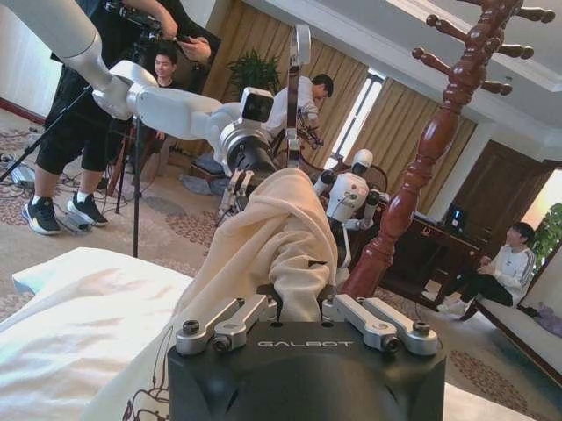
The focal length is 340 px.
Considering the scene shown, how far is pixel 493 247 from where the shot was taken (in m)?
4.51

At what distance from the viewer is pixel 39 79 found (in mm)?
3645

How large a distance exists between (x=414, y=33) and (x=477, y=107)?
1.41 metres

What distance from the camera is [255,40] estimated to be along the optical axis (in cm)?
477.4

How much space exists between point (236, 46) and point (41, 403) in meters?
5.08

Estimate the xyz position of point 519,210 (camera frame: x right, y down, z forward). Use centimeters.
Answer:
(314.8, -2.5, 441.2)

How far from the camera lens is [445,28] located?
90.6cm

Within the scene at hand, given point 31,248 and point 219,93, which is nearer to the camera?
point 31,248

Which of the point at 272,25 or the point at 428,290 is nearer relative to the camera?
the point at 428,290

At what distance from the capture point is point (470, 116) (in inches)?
181.77

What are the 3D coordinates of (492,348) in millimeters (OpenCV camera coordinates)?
(2032, 1293, 3204)

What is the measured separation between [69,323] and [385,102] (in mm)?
4964

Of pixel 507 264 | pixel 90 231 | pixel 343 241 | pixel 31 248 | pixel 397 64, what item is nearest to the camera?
pixel 31 248

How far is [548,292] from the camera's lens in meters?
3.72

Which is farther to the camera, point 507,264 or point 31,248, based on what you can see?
point 507,264

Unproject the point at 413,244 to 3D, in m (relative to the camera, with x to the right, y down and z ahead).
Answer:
(1.354, 0.320, 3.401)

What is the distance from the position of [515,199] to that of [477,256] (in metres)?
1.64

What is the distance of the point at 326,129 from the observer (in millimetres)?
4937

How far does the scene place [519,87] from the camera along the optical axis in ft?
12.13

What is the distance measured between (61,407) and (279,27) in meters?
5.14

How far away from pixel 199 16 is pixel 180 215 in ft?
8.95

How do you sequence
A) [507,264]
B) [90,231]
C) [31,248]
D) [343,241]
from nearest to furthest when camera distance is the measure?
[31,248], [90,231], [343,241], [507,264]

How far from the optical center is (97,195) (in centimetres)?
254.7
